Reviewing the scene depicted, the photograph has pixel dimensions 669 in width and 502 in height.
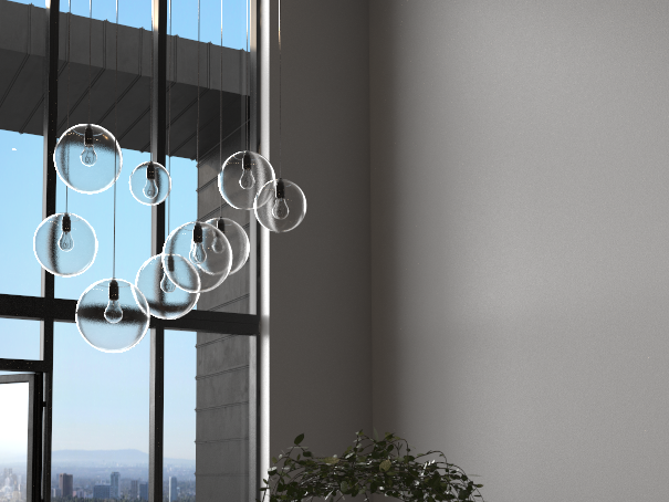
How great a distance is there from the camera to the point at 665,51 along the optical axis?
581 centimetres

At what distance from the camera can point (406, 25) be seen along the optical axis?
8228 millimetres

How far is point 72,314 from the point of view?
278 inches

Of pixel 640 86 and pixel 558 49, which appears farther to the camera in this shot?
pixel 558 49

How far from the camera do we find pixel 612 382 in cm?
577

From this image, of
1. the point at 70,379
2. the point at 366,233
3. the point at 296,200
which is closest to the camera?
the point at 296,200

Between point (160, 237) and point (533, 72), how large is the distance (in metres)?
2.95

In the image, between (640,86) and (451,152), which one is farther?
(451,152)

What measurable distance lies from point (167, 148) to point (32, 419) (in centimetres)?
242

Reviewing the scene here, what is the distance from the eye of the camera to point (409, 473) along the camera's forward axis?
4.19 feet

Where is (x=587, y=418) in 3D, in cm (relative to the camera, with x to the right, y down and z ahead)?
(153, 102, 590)

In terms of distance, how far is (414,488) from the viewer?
4.36 ft

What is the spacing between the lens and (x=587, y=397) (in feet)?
19.4

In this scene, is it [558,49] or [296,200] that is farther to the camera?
[558,49]

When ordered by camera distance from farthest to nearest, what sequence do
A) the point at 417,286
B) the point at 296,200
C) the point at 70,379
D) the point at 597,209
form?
the point at 417,286, the point at 70,379, the point at 597,209, the point at 296,200

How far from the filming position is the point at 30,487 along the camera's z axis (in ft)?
22.0

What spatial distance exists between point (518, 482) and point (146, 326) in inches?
156

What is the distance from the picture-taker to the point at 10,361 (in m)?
6.75

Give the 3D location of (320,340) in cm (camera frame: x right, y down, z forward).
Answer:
(-12, 72, 787)

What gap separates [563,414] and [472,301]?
1.23 meters

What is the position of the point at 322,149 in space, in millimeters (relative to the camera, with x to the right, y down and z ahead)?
(-108, -821, 8256)

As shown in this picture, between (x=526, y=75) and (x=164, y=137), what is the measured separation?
2.78m

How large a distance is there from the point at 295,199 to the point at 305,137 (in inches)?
190
